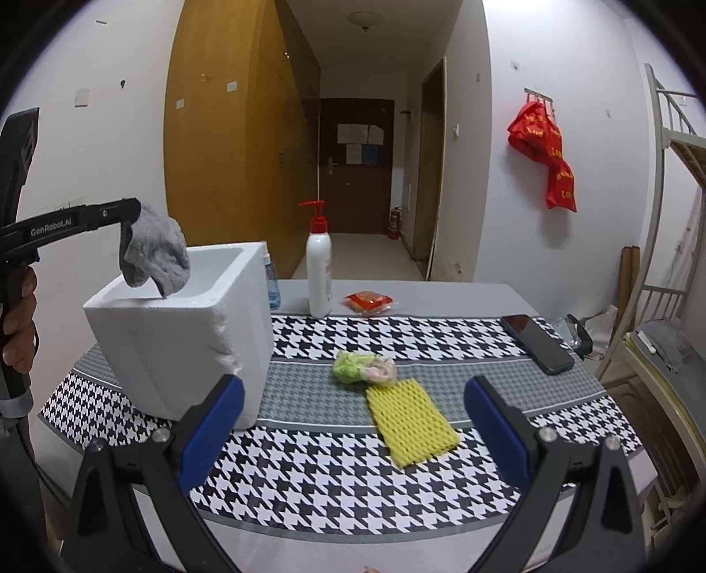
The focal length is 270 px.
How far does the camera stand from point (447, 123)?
1.640m

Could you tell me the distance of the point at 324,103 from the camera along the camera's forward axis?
10.076ft

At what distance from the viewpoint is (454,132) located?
1523 mm

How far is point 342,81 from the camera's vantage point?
290.3 centimetres

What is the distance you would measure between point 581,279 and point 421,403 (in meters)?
1.852

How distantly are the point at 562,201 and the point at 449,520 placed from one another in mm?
1575

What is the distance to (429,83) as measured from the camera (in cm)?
188.2

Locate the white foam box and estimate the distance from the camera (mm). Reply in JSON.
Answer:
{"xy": [177, 335], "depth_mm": 195}

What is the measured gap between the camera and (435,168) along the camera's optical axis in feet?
8.098

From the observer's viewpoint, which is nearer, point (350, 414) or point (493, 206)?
point (350, 414)

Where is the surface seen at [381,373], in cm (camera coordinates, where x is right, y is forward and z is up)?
(3.3, 30.8, -8.7)

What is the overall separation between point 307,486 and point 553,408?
0.322m

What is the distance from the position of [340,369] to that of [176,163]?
164.3 centimetres

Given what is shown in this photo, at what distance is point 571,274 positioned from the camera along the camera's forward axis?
1355 mm

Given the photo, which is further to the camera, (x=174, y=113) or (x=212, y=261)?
(x=174, y=113)

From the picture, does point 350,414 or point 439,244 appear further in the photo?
point 439,244

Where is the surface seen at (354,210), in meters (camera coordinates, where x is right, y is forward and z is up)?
(0.006, 3.821, 1.308)

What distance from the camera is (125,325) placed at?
0.184 m
